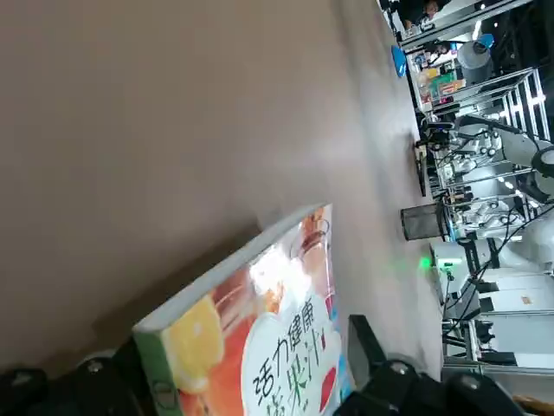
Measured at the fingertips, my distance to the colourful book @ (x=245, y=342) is 1.2 centimetres.
